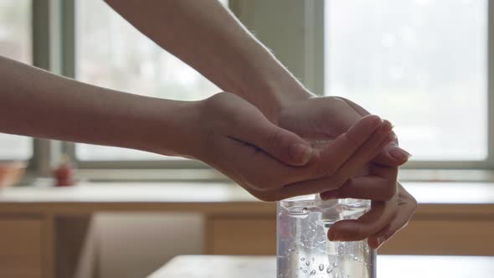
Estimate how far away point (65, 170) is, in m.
2.445
